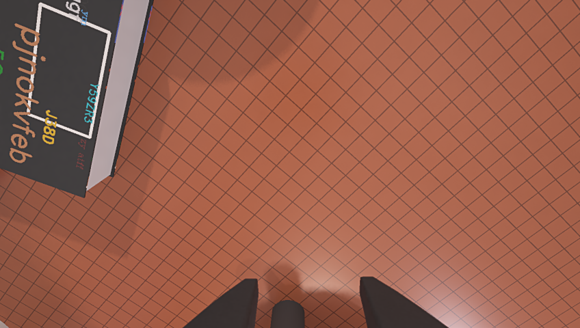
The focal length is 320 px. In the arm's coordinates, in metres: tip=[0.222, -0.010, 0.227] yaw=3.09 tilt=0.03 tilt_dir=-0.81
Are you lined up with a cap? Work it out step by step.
Cap: pixel (288, 315)
Spot straight below the gripper: (304, 143)
Offset right in the image: about -0.013 m
Offset up in the image: about -0.127 m
Image right, in the arm's axes = (cos(yaw), sin(yaw)) = (cos(3.09), sin(3.09)) = (-0.999, 0.052)
Image up, in the arm's axes = (-sin(yaw), cos(yaw)) = (-0.052, -0.999)
Move = offset right * image right + offset up * image up = -0.013 * (-0.999, 0.052) + (-0.127) * (-0.052, -0.999) = (0.020, 0.126) m
New position = tip + move = (0.222, -0.010) + (0.020, 0.126) = (0.242, 0.116) m
Distance to move = sqrt(0.020^2 + 0.126^2) = 0.128 m
Lined up (within 0.02 m)? 0.128 >= 0.02, so no
